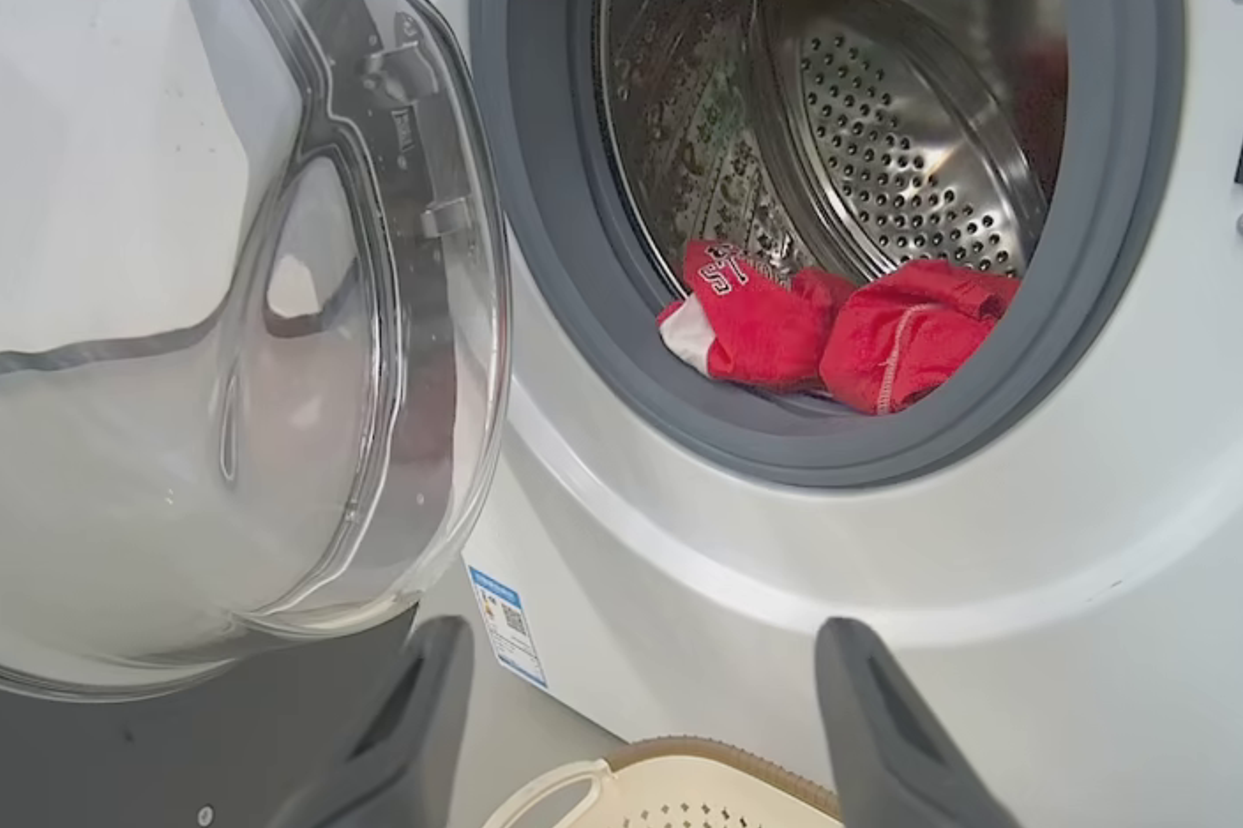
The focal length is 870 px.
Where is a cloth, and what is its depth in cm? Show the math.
Location: (919, 320)
Edge pixels: (838, 398), (968, 268)
Span in pixels = √((968 − 838)² + (398 − 268)²) = 184 px
Actual span ≈ 8.6 cm
Distance from the camera = focal length × actual span / span in pixels = 870 × 8.6 / 184 = 40.7 cm
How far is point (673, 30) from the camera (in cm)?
55.9
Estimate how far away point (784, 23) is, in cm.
60.6
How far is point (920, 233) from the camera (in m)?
0.638
